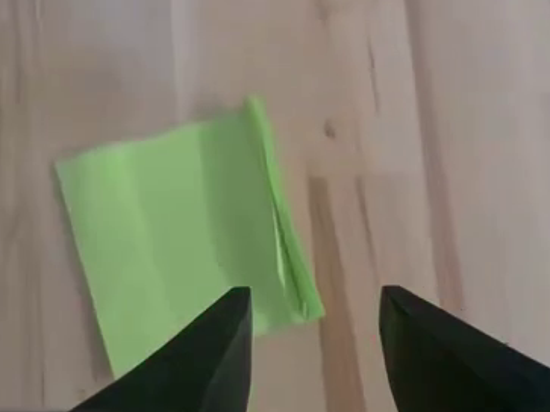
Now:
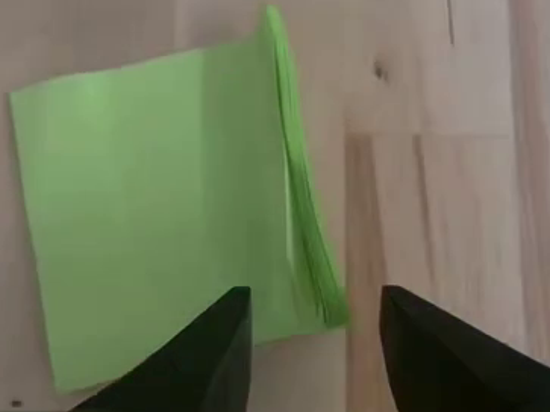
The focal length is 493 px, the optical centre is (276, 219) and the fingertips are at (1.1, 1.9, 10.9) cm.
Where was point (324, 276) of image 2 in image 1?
[303, 281]
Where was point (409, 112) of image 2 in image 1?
[351, 160]
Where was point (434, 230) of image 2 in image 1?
[374, 244]
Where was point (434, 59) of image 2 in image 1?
[366, 122]
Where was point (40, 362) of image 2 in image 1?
[100, 363]
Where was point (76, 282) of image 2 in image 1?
[120, 300]
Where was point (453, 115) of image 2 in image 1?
[382, 160]
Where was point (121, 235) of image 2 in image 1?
[151, 263]
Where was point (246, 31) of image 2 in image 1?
[230, 106]
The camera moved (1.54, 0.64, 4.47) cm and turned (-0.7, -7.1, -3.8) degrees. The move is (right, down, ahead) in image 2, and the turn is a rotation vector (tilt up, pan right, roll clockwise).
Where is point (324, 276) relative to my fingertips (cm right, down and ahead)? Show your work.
Match in image 1: (303, 281)
Lens distortion: small
Without the rotation = (303, 281) rotated by (0.7, 7.1, 3.8) degrees = (361, 279)
Disparity in x = 361 - 324 = 37 px
Pixels from centre = 361 - 276 = 85 px
Depth = (focal length * move right - pixels from centre * move ahead) / disparity = (493 * 1.54 - 85 * 4.47) / 37 = (759.22 - 379.95) / 37 = 379.27 / 37 = 10.3 cm
Right of the camera = (x - centre x) * depth / focal length = (324 - 276) * 10.3 / 493 = 1.0 cm
Down from the camera = (y - centre y) * depth / focal length = (276 - 219) * 10.3 / 493 = 1.2 cm
Offset = (right, down, depth) - fingertips = (1.0, 1.2, 10.3) - (1.1, 1.9, 10.9) = (-0.1, -0.7, -0.6) cm
Would the fingertips close on that exact spot? yes
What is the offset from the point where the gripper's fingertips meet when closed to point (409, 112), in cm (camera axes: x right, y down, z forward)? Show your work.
Match in image 1: (351, 160)
Lens distortion: small
Without the rotation = (351, 160) rotated by (0.7, 7.1, 3.8) degrees = (419, 159)
Disparity in y = 159 - 112 = 47 px
Pixels from centre = 159 - 219 = -60 px
Depth = (focal length * move down - pixels from centre * move ahead) / disparity = (493 * 0.64 - (-60) * 4.47) / 47 = (315.52 - (-268.2)) / 47 = 583.72 / 47 = 12.4 cm
Right of the camera = (x - centre x) * depth / focal length = (409 - 276) * 12.4 / 493 = 3.3 cm
Down from the camera = (y - centre y) * depth / focal length = (112 - 219) * 12.4 / 493 = -2.7 cm
Offset = (right, down, depth) - fingertips = (3.3, -2.7, 12.4) - (1.1, 1.9, 10.9) = (2.2, -4.6, 1.5) cm
Would the fingertips close on that exact spot? no
